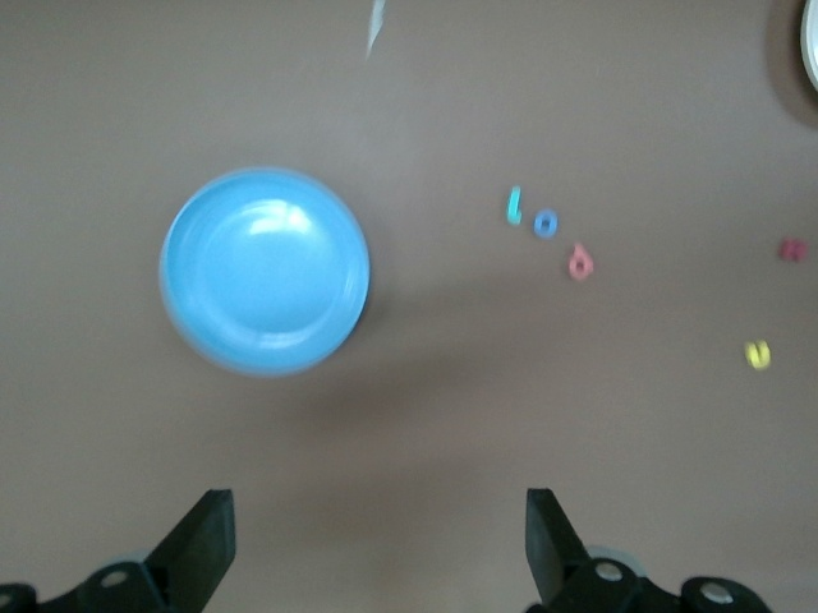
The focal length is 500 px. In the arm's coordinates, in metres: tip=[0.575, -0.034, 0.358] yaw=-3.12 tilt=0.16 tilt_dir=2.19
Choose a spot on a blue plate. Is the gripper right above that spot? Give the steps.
Blue plate: pixel (265, 262)
Going straight down, the gripper lands at: (370, 295)
Error right in the image: about -0.105 m
Error up in the image: about 0.039 m
Image right, in the arm's axes = (cos(yaw), sin(yaw)) = (cos(-3.12), sin(-3.12)) = (-1.000, -0.022)
Image up, in the arm's axes = (-sin(yaw), cos(yaw)) = (0.022, -1.000)
Move = error right * image right + error up * image up = -0.105 * (-1.000, -0.022) + 0.039 * (0.022, -1.000) = (0.106, -0.037) m
New position = tip + move = (0.575, -0.034) + (0.106, -0.037) = (0.681, -0.071) m
Distance to move = sqrt(0.106^2 + (-0.037)^2) = 0.112 m
Lined up (within 0.02 m)? 0.112 >= 0.02, so no
